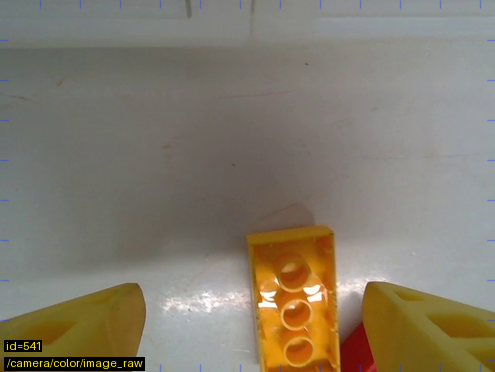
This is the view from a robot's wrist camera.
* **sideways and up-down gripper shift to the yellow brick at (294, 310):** Right by 0.6 inches, then down by 0.9 inches.
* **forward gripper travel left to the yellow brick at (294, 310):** 0.6 inches.
